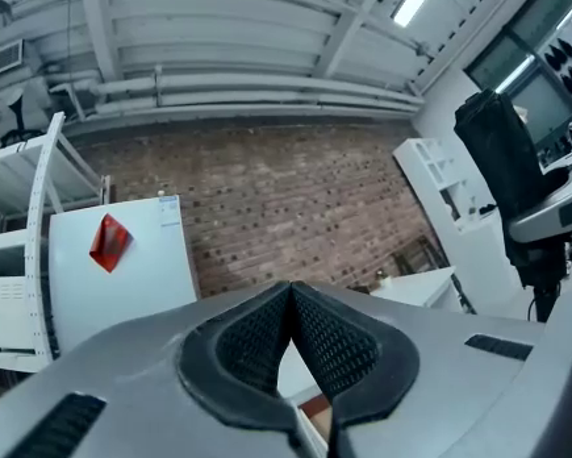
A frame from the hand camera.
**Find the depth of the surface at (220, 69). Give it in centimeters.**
130.2 cm.

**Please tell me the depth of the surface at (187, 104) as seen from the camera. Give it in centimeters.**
119.7 cm.

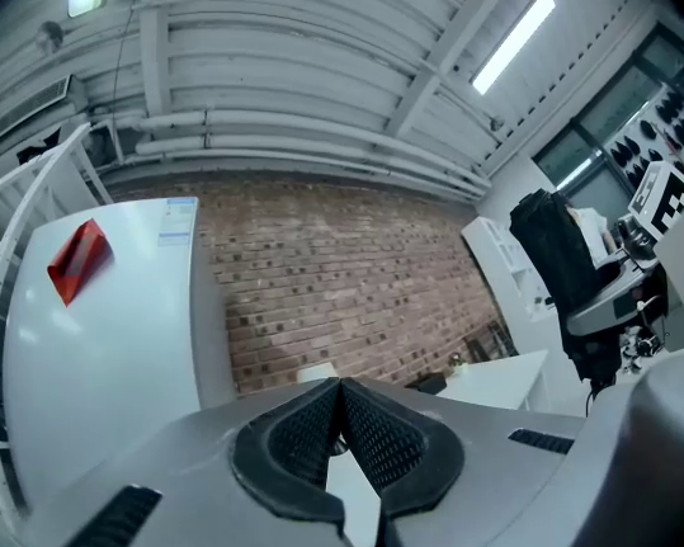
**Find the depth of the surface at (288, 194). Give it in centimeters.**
127.0 cm.

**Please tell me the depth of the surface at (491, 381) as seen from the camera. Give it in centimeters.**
72.5 cm.

